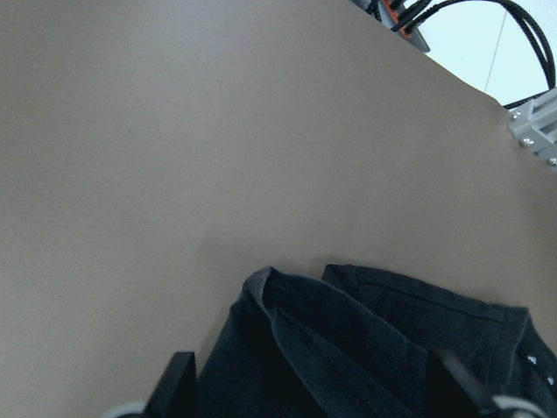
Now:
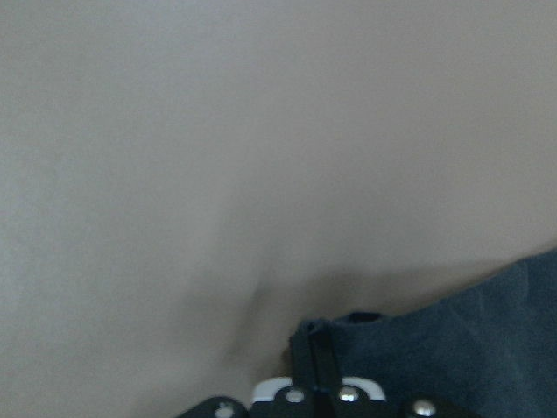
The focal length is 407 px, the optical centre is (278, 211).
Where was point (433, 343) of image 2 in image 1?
out of view
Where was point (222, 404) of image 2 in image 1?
on the gripper
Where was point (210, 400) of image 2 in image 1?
on the gripper
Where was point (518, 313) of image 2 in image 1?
out of view
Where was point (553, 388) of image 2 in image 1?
out of view
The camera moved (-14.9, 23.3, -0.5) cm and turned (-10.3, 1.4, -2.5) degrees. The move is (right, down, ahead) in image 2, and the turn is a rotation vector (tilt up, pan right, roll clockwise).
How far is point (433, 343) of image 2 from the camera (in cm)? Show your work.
In image 1: out of view, so can't triangulate
Depth by eye ≈ 19.7 cm
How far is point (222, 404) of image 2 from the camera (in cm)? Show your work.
In image 1: it moves with the camera, so can't triangulate
Depth by eye ≈ 10.3 cm
